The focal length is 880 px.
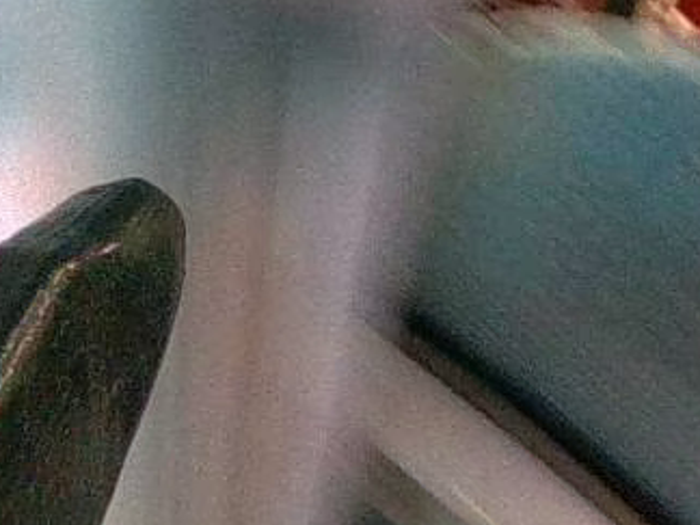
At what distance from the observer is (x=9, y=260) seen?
0.257 ft

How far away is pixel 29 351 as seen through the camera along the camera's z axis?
2.69 inches

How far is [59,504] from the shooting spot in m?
0.074

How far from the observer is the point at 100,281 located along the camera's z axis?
8.0 cm

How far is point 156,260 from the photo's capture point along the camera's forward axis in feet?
0.311
